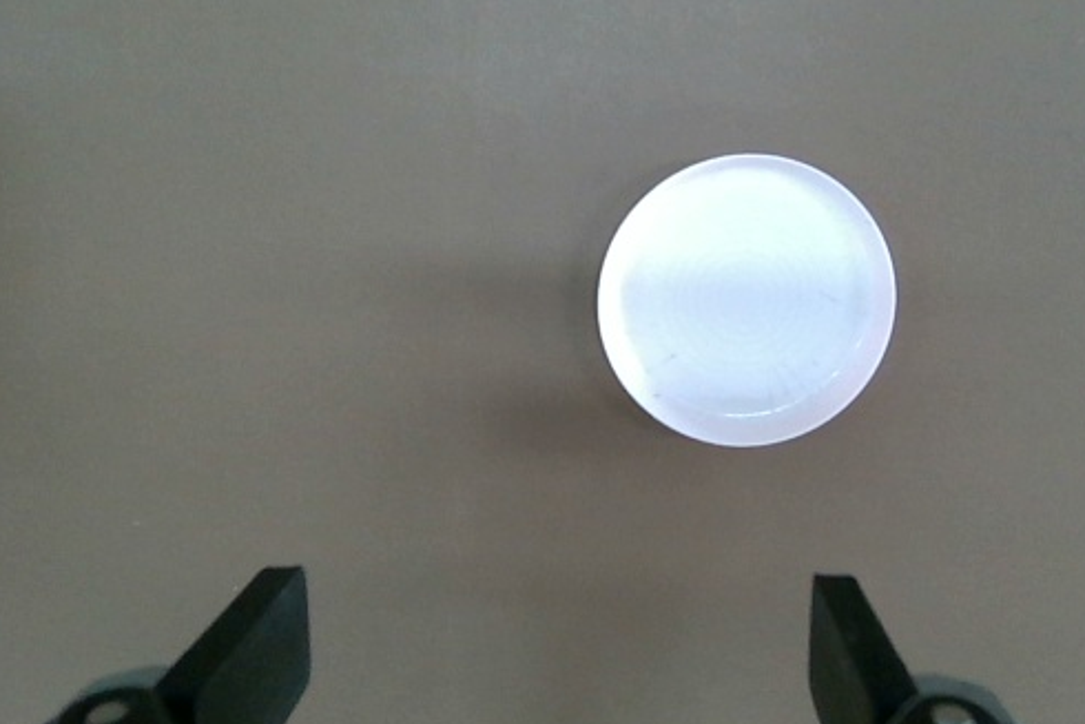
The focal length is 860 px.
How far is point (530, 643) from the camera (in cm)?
59.3
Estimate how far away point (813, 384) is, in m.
0.557
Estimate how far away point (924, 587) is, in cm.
58.8
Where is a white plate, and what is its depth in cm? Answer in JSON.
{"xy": [747, 300], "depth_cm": 54.9}
